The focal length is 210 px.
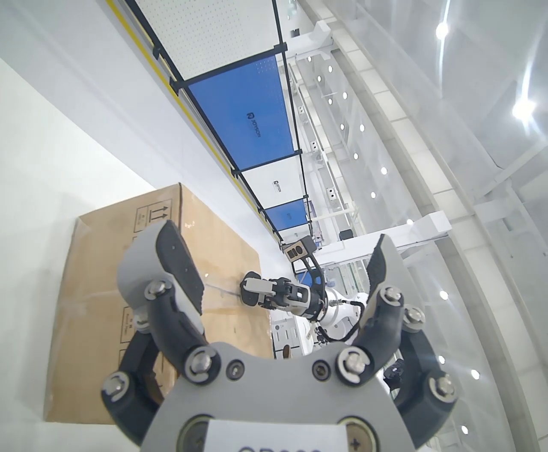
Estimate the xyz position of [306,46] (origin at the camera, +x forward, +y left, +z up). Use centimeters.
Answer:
(740.3, -100.7, 678.8)

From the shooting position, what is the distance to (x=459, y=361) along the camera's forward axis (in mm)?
5894

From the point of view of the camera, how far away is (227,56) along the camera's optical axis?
1.847 m

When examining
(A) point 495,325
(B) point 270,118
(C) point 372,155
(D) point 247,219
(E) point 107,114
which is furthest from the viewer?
(C) point 372,155

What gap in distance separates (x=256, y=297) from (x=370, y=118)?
9.658 m

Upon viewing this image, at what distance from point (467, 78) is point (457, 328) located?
7.309 meters

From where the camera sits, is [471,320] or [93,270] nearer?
[93,270]

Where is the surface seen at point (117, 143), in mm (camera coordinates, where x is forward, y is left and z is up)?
(1137, 939, 482)

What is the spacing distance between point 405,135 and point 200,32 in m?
7.485

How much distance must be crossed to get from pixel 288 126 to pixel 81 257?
9.299 ft

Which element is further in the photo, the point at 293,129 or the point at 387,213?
the point at 387,213

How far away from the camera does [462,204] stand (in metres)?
6.155

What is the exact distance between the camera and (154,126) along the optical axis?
1.540 metres

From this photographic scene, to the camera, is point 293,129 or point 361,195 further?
point 361,195

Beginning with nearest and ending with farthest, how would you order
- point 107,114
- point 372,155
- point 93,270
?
point 93,270 → point 107,114 → point 372,155

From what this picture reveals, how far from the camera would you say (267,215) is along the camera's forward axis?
4.782m

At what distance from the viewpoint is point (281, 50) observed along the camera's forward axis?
1881mm

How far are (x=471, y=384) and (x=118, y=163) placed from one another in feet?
30.909

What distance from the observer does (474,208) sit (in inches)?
225.46

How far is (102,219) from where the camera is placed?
0.822 ft

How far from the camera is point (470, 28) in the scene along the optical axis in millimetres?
3880

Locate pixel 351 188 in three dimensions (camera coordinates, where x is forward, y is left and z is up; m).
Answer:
(8.346, -2.949, 1.538)

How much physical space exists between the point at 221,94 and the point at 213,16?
0.677m
